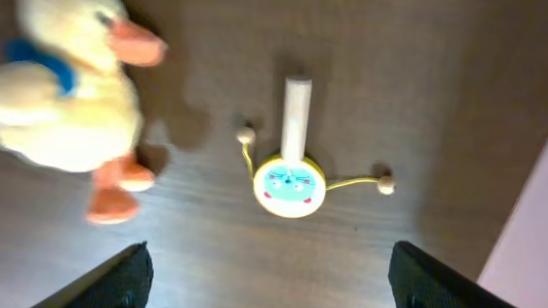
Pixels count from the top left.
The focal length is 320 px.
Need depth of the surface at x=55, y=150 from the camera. 170mm
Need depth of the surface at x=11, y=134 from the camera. 162mm
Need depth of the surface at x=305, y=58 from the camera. 190mm
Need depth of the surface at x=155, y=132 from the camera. 232mm
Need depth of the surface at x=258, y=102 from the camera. 208mm
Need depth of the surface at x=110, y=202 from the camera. 202mm
